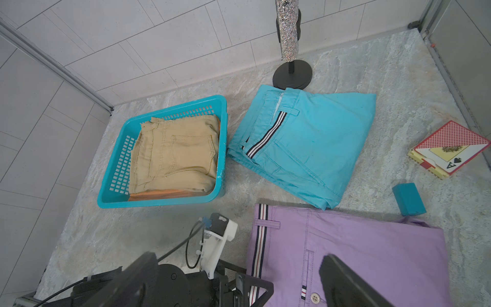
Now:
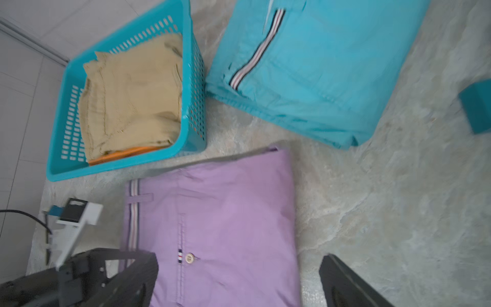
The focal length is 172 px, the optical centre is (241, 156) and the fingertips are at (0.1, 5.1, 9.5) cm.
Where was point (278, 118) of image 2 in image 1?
[278, 181]
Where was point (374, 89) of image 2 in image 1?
[338, 175]
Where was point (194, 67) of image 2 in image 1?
[225, 142]
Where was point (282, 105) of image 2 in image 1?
[282, 174]
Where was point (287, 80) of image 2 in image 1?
[286, 157]
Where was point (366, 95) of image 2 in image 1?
[334, 178]
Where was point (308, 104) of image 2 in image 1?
[298, 176]
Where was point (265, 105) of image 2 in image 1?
[271, 172]
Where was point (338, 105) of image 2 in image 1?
[317, 180]
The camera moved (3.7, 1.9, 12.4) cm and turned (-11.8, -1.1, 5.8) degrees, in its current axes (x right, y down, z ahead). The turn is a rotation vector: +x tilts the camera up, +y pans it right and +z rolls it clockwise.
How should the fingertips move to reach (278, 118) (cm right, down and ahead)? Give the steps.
In image 1: (278, 181)
Lens distortion: small, but non-square pixels can throw off triangulation
Estimated depth ≈ 26.9 cm
Right of the camera ≈ 5.8 cm
Down from the camera ≈ -5.6 cm
From the fingertips = (right, down, depth) - fingertips = (5.8, -5.6, 26.9) - (0.1, 5.1, 9.5) = (5.7, -10.7, 17.4) cm
Between the fingers? no
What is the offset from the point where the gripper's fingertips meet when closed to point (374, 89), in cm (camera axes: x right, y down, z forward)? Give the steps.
In image 1: (338, 175)
Lens distortion: small, but non-square pixels can throw off triangulation
Estimated depth ≈ 21.4 cm
Right of the camera ≈ 16.6 cm
Down from the camera ≈ -7.8 cm
From the fingertips = (right, down, depth) - fingertips = (16.6, -7.8, 21.4) - (0.1, 5.1, 9.5) = (16.5, -12.9, 11.9) cm
Between the fingers? no
